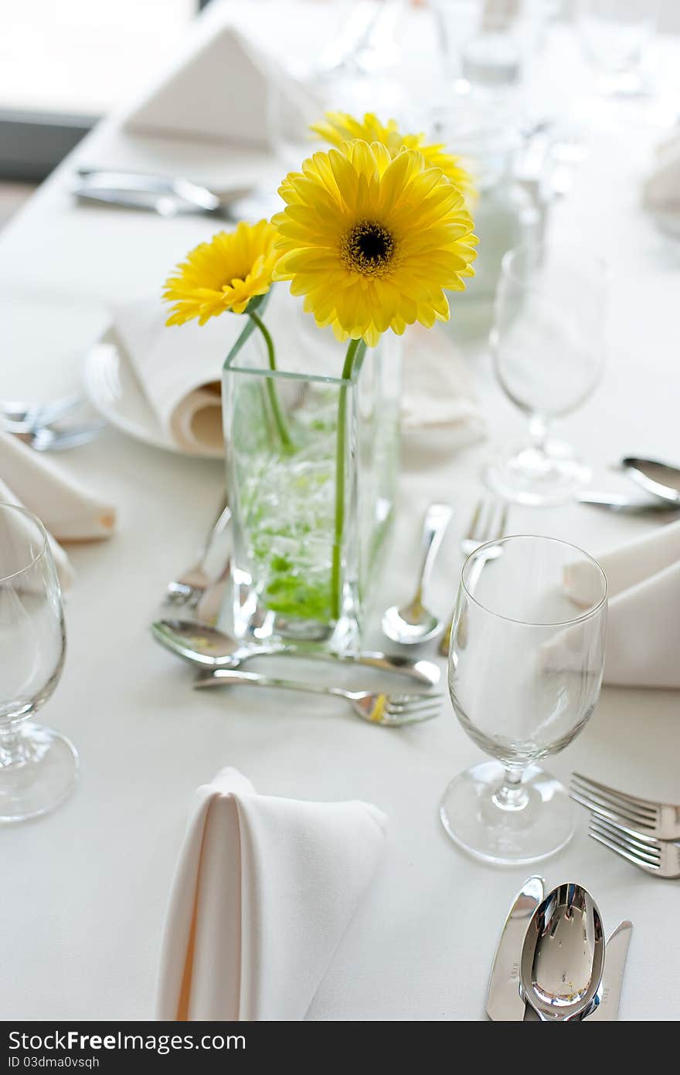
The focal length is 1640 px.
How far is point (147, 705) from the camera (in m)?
0.910
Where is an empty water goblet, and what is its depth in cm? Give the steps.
Pixel: (521, 690)
Edges: (501, 861), (540, 539)
Span in the image = √((540 - 501)² + (861 - 539)²) = 324 px
True span ≈ 16.1 cm
Depth = focal length × true span / span in the image = 1640 × 16.1 / 324 = 81.5 cm
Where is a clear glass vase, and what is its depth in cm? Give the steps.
Pixel: (307, 479)
Edges: (295, 301), (298, 643)
Span in the image = √((298 - 295)² + (643 - 301)²) = 342 px
True span ≈ 19.4 cm
Depth = focal length × true span / span in the image = 1640 × 19.4 / 342 = 93.0 cm
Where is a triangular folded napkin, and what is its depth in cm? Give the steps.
Pixel: (260, 900)
Edges: (192, 1020), (318, 803)
Span in the image = √((318 - 192)² + (1020 - 803)²) = 251 px
True span ≈ 11.6 cm
Depth = focal length × true span / span in the image = 1640 × 11.6 / 251 = 75.8 cm
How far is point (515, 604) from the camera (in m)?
0.901
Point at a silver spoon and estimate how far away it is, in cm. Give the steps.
Pixel: (237, 654)
Edges: (153, 634), (437, 671)
Span in the image = √((437 - 153)² + (671 - 634)²) = 286 px
True span ≈ 16.3 cm
Depth = focal length × true span / span in the image = 1640 × 16.3 / 286 = 93.5 cm
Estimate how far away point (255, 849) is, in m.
0.760
